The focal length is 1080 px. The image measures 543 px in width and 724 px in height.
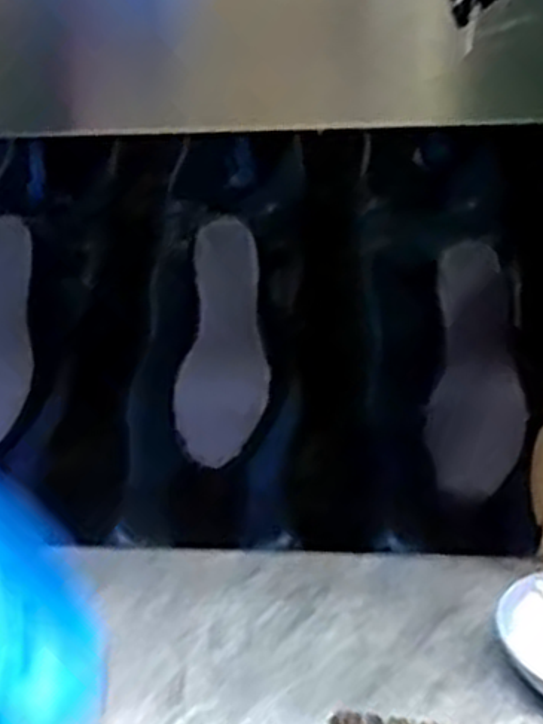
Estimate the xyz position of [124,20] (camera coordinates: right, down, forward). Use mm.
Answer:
(-116, -269, 829)

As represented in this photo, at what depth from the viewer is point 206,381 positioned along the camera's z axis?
2.847 ft

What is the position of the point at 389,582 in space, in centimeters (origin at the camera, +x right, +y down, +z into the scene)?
(7.5, 14.3, 71.6)

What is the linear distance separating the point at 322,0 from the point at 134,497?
1.390ft

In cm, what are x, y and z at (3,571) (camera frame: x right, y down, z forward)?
(-8.4, 6.6, 33.5)

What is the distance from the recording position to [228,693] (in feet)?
2.171

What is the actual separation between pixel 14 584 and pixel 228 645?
1.205 feet

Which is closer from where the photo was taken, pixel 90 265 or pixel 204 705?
pixel 204 705

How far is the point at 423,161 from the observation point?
1.104 metres

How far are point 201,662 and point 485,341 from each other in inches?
13.89

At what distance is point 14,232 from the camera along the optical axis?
0.944m

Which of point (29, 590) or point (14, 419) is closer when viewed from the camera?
point (29, 590)

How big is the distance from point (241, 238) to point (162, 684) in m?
0.401

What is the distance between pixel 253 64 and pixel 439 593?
462 millimetres

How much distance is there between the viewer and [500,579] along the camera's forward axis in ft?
2.320

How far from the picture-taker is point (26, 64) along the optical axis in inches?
32.61

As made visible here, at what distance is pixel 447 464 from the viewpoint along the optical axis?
830 mm

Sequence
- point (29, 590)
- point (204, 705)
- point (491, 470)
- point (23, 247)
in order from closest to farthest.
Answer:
point (29, 590) → point (204, 705) → point (491, 470) → point (23, 247)

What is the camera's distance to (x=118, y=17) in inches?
32.53

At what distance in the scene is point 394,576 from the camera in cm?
72.1

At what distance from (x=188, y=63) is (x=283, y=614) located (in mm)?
456

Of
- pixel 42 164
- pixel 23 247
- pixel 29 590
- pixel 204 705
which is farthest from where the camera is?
pixel 42 164
